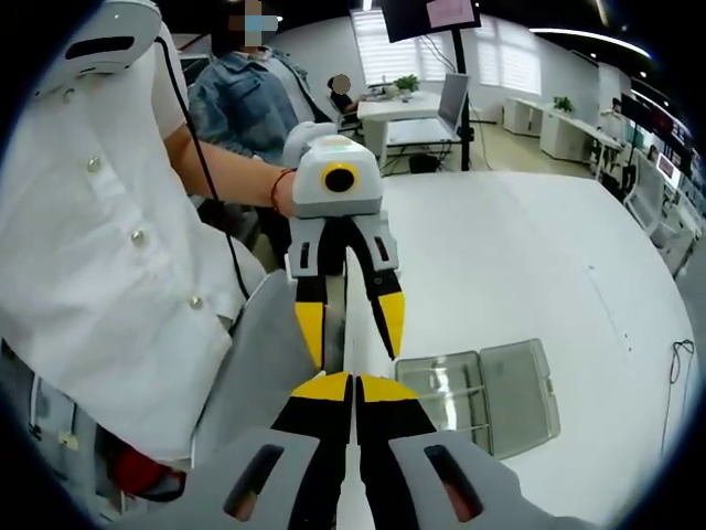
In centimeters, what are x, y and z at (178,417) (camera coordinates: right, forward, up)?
(-16.2, 13.7, -13.5)

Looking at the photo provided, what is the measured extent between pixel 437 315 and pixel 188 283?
353 millimetres

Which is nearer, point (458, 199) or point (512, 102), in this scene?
point (458, 199)

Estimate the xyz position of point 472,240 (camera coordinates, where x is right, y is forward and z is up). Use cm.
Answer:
(26.2, 46.6, 6.8)

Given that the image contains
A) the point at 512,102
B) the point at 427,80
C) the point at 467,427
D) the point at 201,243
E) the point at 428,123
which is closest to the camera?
the point at 201,243

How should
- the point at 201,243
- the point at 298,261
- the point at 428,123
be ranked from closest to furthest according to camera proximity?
the point at 298,261 → the point at 201,243 → the point at 428,123

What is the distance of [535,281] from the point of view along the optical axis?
0.360 meters

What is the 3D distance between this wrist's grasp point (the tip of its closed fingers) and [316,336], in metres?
0.050

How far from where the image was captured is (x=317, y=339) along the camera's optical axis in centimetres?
16.2

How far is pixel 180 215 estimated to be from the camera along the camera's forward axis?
17.9 cm

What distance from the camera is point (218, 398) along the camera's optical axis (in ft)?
0.640

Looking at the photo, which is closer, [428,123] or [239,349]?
[239,349]

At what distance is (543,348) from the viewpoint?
0.816 feet

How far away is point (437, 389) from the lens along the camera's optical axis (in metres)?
0.285

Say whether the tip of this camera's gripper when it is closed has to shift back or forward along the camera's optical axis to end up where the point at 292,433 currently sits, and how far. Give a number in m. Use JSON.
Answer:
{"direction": "back", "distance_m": 0.068}

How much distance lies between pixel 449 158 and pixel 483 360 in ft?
7.829

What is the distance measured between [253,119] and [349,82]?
9.441 feet

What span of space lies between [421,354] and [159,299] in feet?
1.101

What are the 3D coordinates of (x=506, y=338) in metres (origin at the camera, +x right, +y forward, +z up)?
(0.246, 0.307, -0.108)

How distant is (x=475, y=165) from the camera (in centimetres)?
221.7

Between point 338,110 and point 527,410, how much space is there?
3.545m

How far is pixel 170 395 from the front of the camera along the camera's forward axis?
0.135m

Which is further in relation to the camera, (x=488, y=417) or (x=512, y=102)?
(x=512, y=102)

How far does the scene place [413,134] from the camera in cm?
72.6

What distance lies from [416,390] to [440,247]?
0.968 feet

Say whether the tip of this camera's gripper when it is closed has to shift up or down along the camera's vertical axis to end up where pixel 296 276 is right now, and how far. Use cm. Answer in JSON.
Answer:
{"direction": "up", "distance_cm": 5.8}

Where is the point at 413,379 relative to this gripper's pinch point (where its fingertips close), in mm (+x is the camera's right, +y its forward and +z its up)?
(81, 177, -93)
